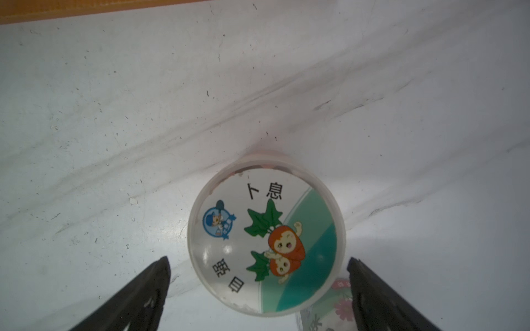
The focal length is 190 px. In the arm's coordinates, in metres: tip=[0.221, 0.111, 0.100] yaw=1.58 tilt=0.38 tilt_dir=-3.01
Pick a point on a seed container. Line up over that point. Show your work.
Seed container: pixel (267, 237)
Spot straight below the gripper: (258, 268)
Gap right in the image ≈ 0.004 m
Gap up in the image ≈ 0.016 m
Image right, in the arm's axes = (cos(yaw), sin(yaw)) = (cos(1.58), sin(1.58)) = (-0.009, 1.000)
Image up, in the arm's axes = (-sin(yaw), cos(yaw)) = (-1.000, -0.009)
Move = gap right × image right + gap up × image up = 0.004 × (-0.009, 1.000) + 0.016 × (-1.000, -0.009) = (-0.016, 0.004) m
New position = tip + move = (0.221, 0.111) + (-0.016, 0.004) = (0.205, 0.115) m
Length of the move = √((-0.016)² + 0.004²) = 0.016 m
Lined up to begin with (within 0.02 m)? 0.016 < 0.02, so yes
